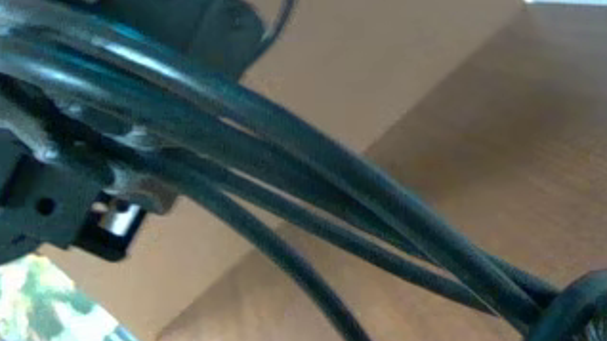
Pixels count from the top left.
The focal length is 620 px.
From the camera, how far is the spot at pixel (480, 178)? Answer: 73.1 centimeters
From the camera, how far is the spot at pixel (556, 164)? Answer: 65.9 centimeters
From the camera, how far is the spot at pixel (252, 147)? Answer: 9.7 centimeters
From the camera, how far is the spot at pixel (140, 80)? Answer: 9.9 centimeters
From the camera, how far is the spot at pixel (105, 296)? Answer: 94.8 centimeters
